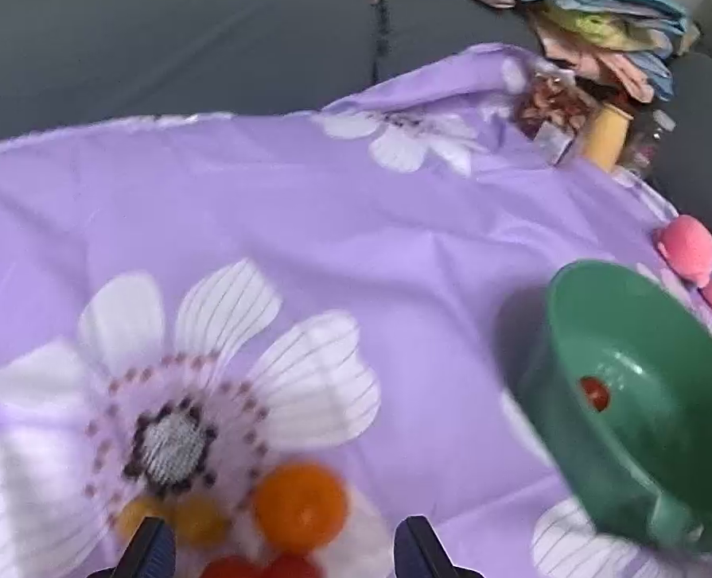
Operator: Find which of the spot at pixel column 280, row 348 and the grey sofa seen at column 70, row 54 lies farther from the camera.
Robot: The grey sofa seen at column 70, row 54.
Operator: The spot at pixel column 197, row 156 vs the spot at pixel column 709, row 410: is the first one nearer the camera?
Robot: No.
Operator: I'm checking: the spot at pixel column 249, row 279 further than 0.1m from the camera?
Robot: Yes.
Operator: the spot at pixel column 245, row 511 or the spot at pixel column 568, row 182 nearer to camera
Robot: The spot at pixel column 245, row 511.
